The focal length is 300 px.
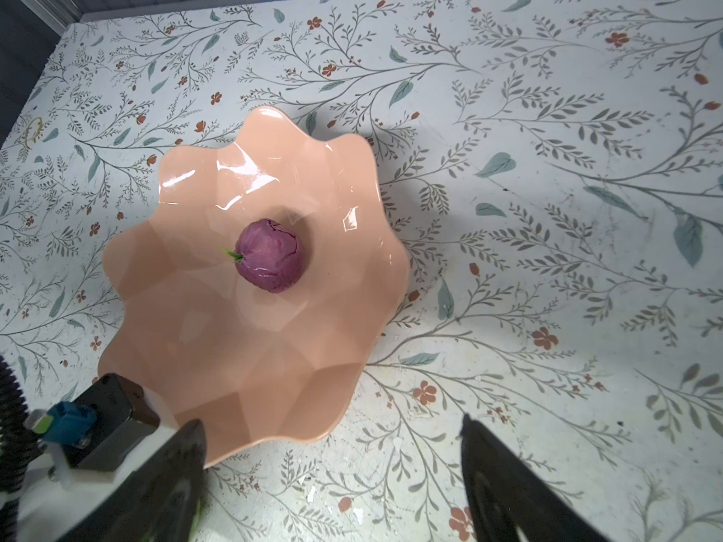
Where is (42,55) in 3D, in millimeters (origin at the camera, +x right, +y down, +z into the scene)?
(-588, -372, 499)

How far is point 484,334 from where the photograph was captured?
234mm

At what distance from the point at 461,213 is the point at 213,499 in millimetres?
298

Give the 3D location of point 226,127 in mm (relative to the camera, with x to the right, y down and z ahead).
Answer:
(-160, -158, 342)

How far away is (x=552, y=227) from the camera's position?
0.802 ft

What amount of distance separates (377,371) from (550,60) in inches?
11.59

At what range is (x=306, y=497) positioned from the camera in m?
0.228

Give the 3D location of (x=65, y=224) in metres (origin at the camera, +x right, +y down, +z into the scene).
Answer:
(-0.382, -0.057, 0.357)

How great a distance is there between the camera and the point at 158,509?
6.8cm

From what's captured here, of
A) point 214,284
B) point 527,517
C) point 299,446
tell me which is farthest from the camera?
point 214,284

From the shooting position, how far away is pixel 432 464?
21.9cm

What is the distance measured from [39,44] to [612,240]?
887 millimetres

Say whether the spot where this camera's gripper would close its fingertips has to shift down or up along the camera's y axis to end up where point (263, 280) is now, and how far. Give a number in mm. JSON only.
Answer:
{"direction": "up", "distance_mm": 42}

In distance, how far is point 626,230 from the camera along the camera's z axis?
0.234m

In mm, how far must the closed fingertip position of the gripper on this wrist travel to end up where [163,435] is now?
113

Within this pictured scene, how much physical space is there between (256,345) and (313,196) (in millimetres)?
130

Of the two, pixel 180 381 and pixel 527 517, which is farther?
pixel 180 381

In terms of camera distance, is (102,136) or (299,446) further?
(102,136)

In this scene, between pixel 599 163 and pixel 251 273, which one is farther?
pixel 599 163

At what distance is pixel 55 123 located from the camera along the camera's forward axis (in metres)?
0.417

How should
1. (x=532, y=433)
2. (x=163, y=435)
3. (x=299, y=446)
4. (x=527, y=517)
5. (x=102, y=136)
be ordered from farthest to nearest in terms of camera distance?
(x=102, y=136), (x=299, y=446), (x=532, y=433), (x=163, y=435), (x=527, y=517)

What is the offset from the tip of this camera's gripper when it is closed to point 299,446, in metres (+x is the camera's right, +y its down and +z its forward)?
(-0.040, 0.080, 0.143)

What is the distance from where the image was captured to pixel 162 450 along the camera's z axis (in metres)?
0.075

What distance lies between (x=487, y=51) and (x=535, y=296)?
0.724 ft

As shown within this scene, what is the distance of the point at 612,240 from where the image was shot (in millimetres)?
234

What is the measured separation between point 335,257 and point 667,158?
0.832ft

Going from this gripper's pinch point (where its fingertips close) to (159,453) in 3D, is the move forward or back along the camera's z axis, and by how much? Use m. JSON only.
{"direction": "back", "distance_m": 0.021}
